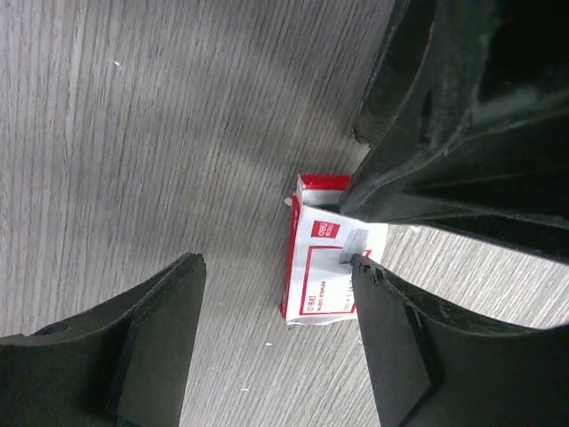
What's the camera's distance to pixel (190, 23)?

12.1 cm.

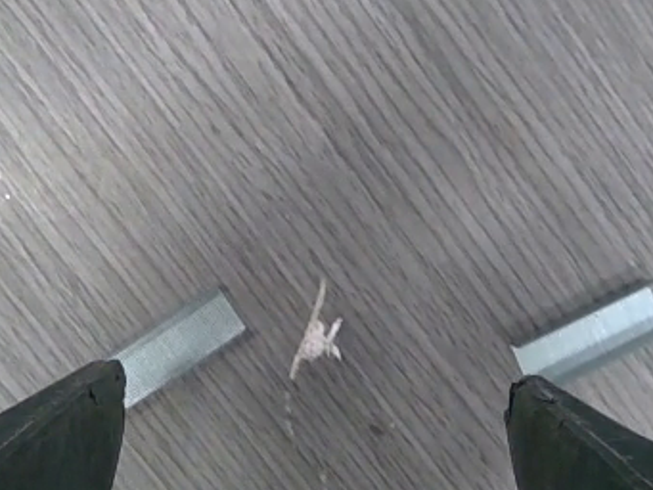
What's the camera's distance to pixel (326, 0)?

17.3 cm.

